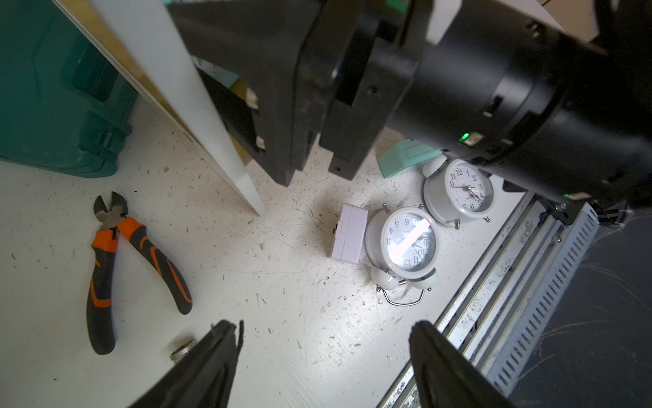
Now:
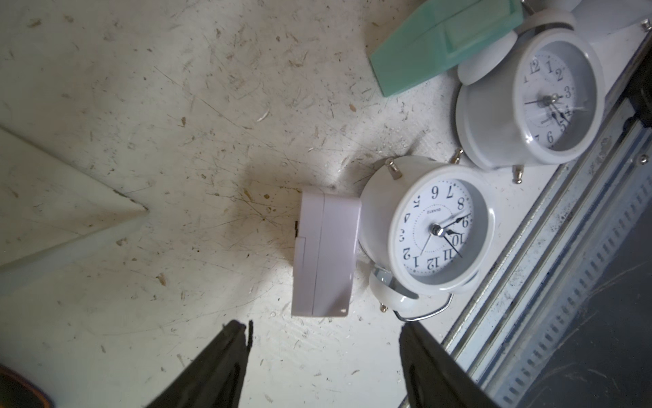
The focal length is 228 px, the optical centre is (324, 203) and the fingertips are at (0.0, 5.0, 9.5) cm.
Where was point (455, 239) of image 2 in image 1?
[420, 251]
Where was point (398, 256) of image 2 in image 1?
[386, 252]
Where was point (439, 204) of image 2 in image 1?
[409, 228]
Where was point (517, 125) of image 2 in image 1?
[448, 196]
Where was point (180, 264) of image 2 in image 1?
[272, 240]
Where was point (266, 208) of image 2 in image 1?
[319, 221]
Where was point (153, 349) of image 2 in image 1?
[246, 286]
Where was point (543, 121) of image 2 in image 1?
[467, 198]
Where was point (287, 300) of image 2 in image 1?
[321, 277]
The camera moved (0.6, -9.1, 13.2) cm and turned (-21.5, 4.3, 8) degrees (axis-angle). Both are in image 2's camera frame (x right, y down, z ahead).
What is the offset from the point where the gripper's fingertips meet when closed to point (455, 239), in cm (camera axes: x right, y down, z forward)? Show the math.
Match in image 1: (420, 251)
Lens distortion: small
Corrected for the turn = (420, 251) rotated by (21.5, -4.3, -8) degrees = (400, 152)
Parallax in y = 152 - 239 = -87 px
Pixels from centre = 152 - 203 = -51 px
Depth = (focal length * move down - pixels from centre * move ahead) / parallax = (228 * (-9.1) - (-51) * 13.2) / (-87) = (-2074.8 - (-673.2)) / (-87) = -1401.6 / (-87) = 16.1 cm
Right of the camera ~ 9.3 cm
Down from the camera ~ 2.3 cm
Offset = (right, down, depth) - fingertips = (9.3, 2.3, 16.1) - (0.0, 5.0, 9.5) = (9.3, -2.7, 6.6) cm
Would closing now pinch that exact spot? no
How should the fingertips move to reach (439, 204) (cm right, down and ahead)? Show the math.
Match in image 1: (409, 228)
Lens distortion: small
Corrected for the turn = (409, 228) rotated by (21.5, -4.3, -8) degrees = (389, 130)
Parallax in y = 130 - 204 = -74 px
Pixels from centre = 130 - 203 = -73 px
Depth = (focal length * move down - pixels from centre * move ahead) / parallax = (228 * (-9.1) - (-73) * 13.2) / (-74) = (-2074.8 - (-963.6)) / (-74) = -1111.2 / (-74) = 15.0 cm
Right of the camera = (x - centre x) * depth / focal length = (439 - 324) * 15.0 / 228 = 7.6 cm
Down from the camera = (y - centre y) * depth / focal length = (204 - 203) * 15.0 / 228 = 0.1 cm
Offset = (right, down, depth) - fingertips = (7.6, 0.1, 15.0) - (0.0, 5.0, 9.5) = (7.6, -4.9, 5.5) cm
Would closing now pinch that exact spot? no
